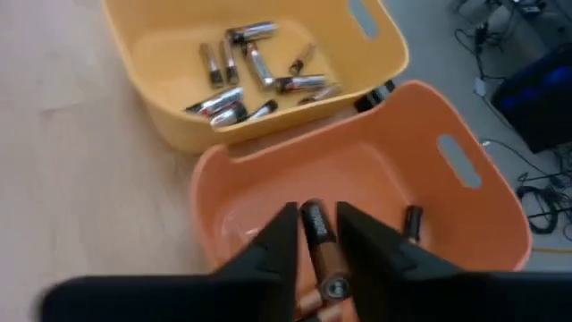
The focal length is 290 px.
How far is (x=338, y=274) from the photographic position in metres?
0.079

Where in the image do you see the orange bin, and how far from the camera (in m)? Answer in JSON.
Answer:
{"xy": [465, 197], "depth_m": 0.217}

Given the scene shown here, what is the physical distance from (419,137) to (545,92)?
2.037 meters

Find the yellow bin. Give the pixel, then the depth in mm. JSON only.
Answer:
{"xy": [161, 44], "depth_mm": 237}

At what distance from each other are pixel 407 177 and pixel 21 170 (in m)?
0.280

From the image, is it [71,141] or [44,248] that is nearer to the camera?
[44,248]

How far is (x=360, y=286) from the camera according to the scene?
7.3 centimetres

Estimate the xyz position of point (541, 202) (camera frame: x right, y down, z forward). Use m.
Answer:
(1.481, 0.235, 1.676)

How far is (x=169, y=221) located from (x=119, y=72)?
12.1 centimetres

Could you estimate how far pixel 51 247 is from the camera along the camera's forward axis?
0.165m

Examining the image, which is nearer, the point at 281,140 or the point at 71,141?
the point at 71,141

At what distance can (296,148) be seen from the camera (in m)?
0.200

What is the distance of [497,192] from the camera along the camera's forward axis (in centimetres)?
20.0

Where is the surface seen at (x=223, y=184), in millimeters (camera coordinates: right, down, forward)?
(-40, 14, 185)

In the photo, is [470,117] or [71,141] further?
[470,117]

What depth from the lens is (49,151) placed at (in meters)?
0.183

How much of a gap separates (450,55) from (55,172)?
7.520 feet

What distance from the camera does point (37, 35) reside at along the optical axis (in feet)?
0.681

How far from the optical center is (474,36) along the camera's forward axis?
2.180m
